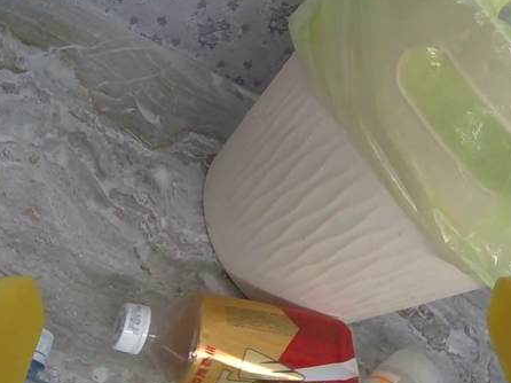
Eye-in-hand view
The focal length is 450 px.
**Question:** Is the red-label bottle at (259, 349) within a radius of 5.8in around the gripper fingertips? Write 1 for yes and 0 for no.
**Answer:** 0

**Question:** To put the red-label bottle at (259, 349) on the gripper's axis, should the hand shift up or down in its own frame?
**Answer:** down

